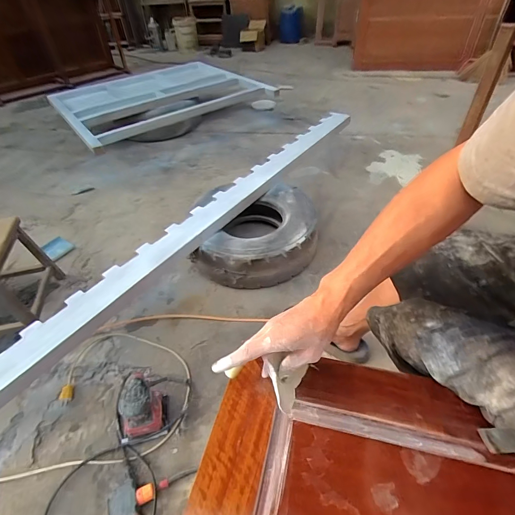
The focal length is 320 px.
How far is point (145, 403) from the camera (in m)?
0.771
